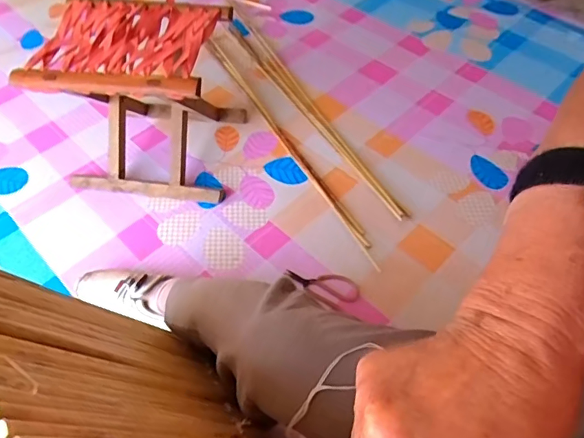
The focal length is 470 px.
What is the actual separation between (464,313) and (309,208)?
648 mm

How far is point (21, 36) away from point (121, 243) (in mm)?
701

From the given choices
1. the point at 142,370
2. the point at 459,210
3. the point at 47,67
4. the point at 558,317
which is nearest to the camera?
the point at 558,317

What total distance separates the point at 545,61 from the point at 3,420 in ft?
3.595

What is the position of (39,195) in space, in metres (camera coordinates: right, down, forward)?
(-0.458, -0.042, 0.855)

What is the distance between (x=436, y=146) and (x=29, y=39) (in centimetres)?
98.2

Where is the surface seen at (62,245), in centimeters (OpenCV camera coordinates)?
(-38.6, 4.5, 79.4)

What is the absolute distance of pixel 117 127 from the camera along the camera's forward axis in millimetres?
820

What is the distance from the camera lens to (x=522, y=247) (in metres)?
0.213

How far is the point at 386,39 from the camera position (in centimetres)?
105.3

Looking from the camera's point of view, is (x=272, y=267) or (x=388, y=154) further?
(x=388, y=154)

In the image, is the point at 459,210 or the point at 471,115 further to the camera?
the point at 471,115

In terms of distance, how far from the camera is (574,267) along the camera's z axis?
195 mm

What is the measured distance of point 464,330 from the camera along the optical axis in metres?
0.201

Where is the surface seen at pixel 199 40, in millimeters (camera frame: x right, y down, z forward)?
(-142, -273, 716)

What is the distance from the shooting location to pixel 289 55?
1074 millimetres

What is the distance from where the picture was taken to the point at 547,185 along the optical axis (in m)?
0.222

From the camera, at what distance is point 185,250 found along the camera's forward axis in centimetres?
78.8

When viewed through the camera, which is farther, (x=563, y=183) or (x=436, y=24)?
(x=436, y=24)

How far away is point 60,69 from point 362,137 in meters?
0.529

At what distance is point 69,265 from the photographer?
775mm

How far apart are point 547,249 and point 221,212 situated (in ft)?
2.197

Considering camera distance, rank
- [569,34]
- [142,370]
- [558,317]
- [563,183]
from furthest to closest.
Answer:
[569,34] → [142,370] → [563,183] → [558,317]
